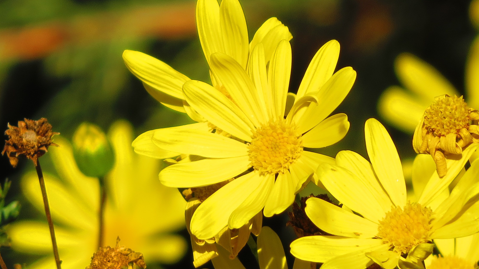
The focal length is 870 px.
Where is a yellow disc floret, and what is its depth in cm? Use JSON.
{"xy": [274, 148], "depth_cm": 19.6}
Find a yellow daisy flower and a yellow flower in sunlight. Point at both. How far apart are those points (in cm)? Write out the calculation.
Yellow daisy flower: at (392, 208), depth ≈ 19.2 cm
Yellow flower in sunlight: at (248, 126), depth ≈ 20.6 cm
Gap across the image ≈ 3.7 cm
Depth gap = 20.6 − 19.2 = 1.4 cm
Straight-line distance = √(gap across the image² + depth gap²) = √(3.7² + 1.4²) = 4.0 cm
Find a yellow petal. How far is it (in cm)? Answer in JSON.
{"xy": [386, 161], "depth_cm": 19.3}
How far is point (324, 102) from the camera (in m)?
0.184
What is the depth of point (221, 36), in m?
0.209
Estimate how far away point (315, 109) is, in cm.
18.7
